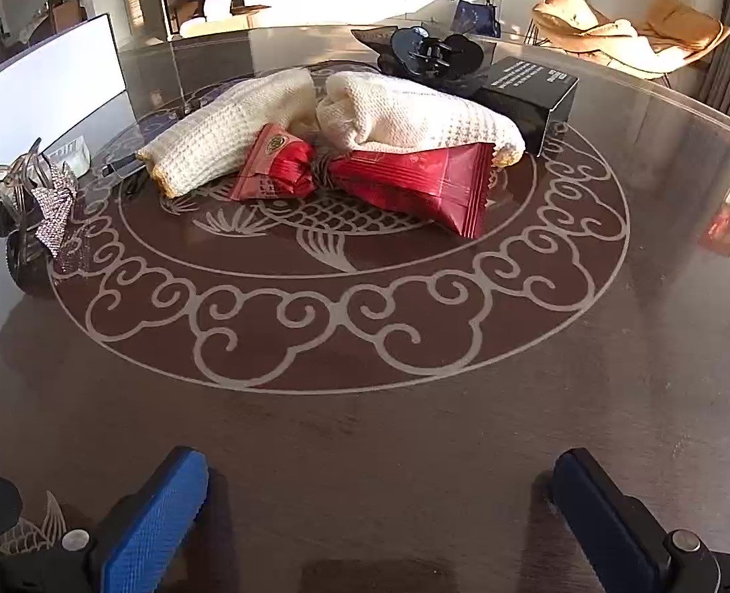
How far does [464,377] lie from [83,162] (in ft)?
0.948

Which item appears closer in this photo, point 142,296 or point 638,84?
point 142,296

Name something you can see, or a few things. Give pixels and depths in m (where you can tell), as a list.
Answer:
- sparkly hair clip [59, 208]: 0.182 m
- black box [531, 97]: 0.207 m
- large white board [2, 94]

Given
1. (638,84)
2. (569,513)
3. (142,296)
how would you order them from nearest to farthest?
(569,513) → (142,296) → (638,84)

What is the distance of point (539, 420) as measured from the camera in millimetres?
118

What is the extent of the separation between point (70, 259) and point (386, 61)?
192mm

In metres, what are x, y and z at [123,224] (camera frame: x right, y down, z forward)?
(-0.129, -0.041, 0.192)

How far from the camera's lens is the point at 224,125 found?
0.622 feet

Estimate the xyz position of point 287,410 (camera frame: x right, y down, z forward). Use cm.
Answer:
(-2.4, 3.5, 12.3)

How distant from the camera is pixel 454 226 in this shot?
0.168 m

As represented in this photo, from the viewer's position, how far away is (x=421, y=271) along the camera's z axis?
160mm

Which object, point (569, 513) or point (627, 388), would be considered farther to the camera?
point (627, 388)

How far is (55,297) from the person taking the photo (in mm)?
161

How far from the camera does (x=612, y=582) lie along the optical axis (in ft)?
0.198

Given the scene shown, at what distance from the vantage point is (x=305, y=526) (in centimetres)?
9.9

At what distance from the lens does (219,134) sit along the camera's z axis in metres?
0.189

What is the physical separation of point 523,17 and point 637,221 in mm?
2693

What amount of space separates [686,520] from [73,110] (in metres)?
0.530
